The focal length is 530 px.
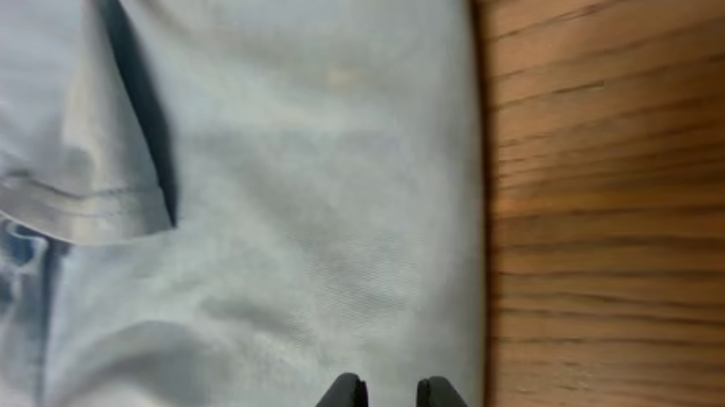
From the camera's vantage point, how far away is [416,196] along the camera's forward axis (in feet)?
0.51

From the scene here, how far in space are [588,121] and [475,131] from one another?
0.096 ft

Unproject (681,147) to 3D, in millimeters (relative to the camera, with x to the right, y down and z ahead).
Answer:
(79, -14, 126)

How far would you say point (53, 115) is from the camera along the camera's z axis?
0.21m

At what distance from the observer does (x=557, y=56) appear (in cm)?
13.3

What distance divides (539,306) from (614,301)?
0.068 feet

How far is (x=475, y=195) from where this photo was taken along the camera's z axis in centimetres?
14.9

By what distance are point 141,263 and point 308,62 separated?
0.11 m

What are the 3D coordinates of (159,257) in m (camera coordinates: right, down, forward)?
(-0.078, 0.021, 0.209)

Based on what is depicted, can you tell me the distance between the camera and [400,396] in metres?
0.18

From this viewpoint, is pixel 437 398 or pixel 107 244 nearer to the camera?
pixel 437 398

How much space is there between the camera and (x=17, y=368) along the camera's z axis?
26.1 cm

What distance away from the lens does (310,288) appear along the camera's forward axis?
0.595ft

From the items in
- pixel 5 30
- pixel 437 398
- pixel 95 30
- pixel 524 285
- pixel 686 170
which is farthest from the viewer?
pixel 5 30

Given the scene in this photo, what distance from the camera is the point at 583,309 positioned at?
14.8 centimetres

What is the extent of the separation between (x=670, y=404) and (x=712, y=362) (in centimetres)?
1.8

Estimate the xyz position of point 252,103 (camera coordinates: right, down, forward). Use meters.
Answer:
(-0.035, -0.032, 0.172)

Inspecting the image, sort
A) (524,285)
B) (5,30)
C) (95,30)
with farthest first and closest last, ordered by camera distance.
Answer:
(5,30) → (95,30) → (524,285)

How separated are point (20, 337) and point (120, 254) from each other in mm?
87

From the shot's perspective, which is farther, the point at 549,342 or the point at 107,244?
the point at 107,244

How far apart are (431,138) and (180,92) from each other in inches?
3.54

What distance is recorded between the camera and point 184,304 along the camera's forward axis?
0.690 feet

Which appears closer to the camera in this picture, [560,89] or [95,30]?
[560,89]
